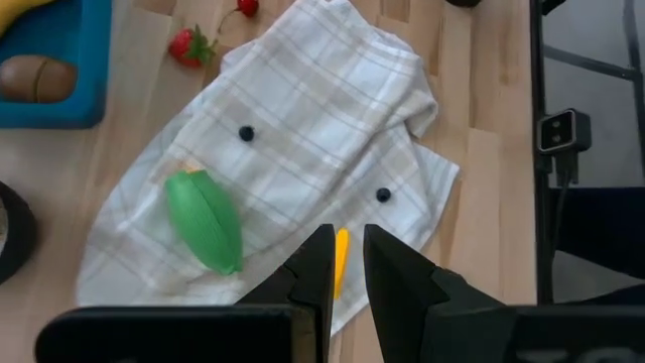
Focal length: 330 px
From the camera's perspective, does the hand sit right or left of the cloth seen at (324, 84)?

right

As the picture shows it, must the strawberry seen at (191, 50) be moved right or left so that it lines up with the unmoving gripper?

right

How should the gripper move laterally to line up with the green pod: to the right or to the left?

left

